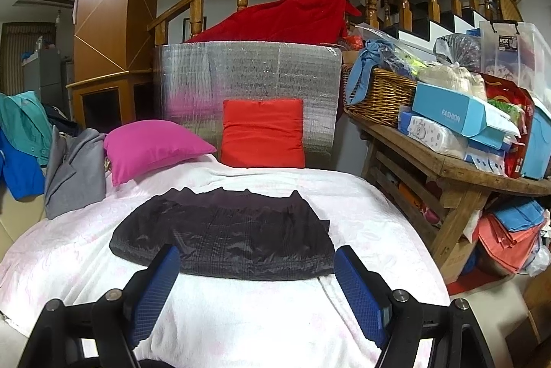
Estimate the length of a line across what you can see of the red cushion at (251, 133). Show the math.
Actual span ≈ 38.2 cm
Edges: (223, 133), (302, 133)
Span in pixels = 302 − 223 = 79 px
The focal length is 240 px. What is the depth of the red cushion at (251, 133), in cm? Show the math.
Distance from the camera = focal length × actual span ÷ span in pixels = 240 × 38.2 ÷ 79 = 116.1 cm
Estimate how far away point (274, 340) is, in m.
0.33
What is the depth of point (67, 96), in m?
3.12
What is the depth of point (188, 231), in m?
0.49
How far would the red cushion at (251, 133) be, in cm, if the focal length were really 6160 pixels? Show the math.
Distance from the camera = focal length × actual span ÷ span in pixels = 6160 × 38.2 ÷ 79 = 2978.6 cm
